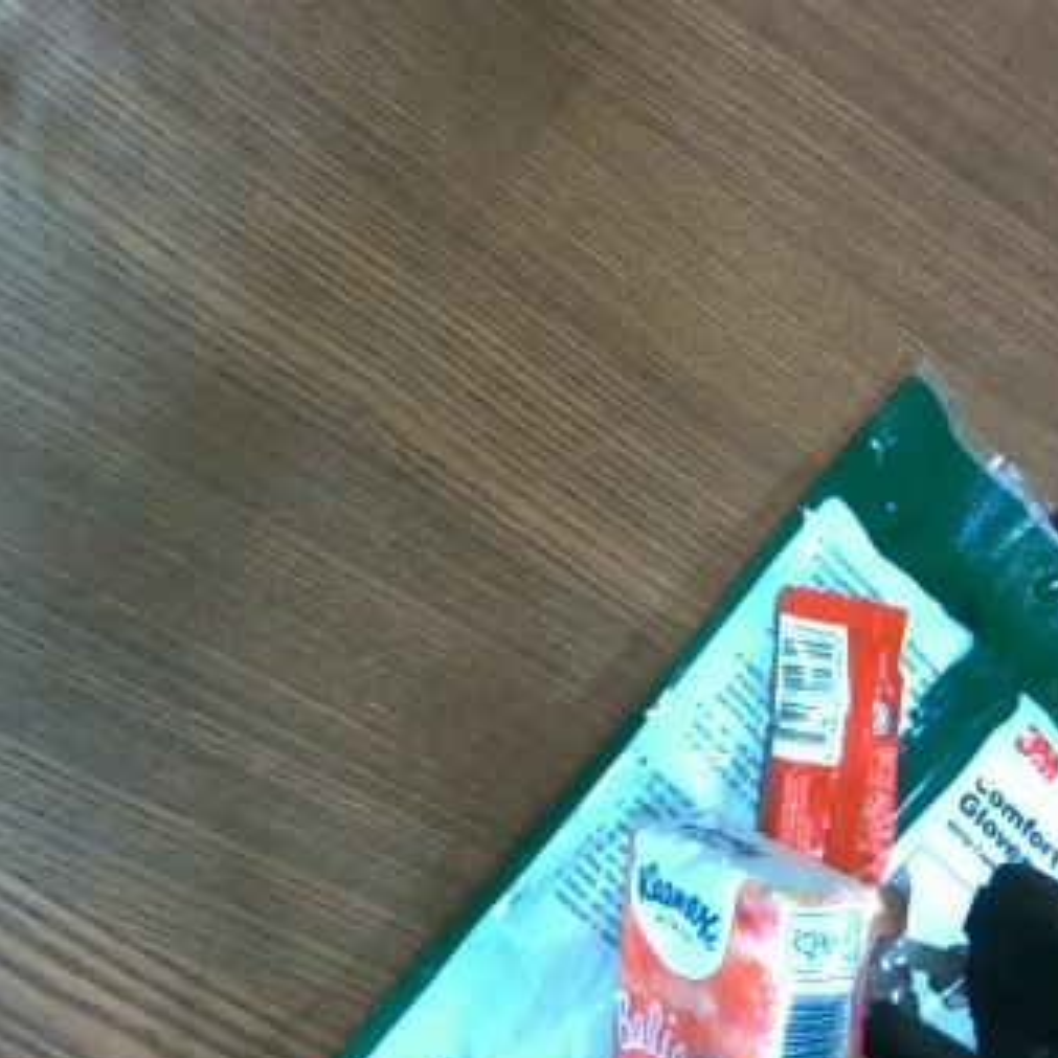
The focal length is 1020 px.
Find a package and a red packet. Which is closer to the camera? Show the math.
Package: at (748, 921), depth ≈ 18.8 cm
Red packet: at (833, 748), depth ≈ 22.8 cm
Comparison: 18.8 < 22.8
Closer to the camera: package
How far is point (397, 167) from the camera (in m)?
0.230
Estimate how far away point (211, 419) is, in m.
0.223
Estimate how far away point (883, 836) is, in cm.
23.0
